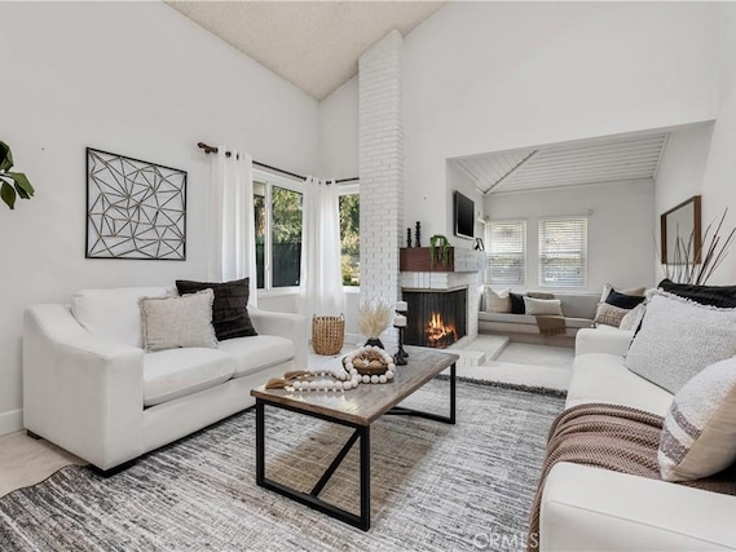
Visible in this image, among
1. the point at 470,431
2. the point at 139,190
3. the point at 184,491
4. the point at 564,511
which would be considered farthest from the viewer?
the point at 139,190

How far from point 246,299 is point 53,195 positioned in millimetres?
1417

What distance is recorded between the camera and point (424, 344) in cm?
422

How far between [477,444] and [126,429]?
1798 mm

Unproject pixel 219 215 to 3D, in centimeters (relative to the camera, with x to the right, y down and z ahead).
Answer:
(-139, -56, 354)

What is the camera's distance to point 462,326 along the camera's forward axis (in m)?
4.76

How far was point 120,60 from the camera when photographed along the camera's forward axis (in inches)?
112

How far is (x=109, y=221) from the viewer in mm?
2780

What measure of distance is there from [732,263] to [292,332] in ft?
10.0

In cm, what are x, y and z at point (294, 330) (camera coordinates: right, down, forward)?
(-58, 42, 297)

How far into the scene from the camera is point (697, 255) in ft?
10.3

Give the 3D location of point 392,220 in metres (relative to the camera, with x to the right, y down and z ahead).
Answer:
(0.27, -0.62, 4.29)

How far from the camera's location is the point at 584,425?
1.33 metres

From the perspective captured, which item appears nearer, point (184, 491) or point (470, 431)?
point (184, 491)

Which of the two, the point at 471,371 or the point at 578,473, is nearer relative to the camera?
the point at 578,473

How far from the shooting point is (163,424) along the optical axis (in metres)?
1.99

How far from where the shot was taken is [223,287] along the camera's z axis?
115 inches

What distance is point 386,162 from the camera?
14.2 feet

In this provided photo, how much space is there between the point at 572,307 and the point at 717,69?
3.13 metres

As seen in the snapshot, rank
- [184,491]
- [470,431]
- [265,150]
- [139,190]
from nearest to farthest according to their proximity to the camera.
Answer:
1. [184,491]
2. [470,431]
3. [139,190]
4. [265,150]

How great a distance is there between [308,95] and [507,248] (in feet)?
13.1

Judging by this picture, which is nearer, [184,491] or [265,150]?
[184,491]

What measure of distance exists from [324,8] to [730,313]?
156 inches
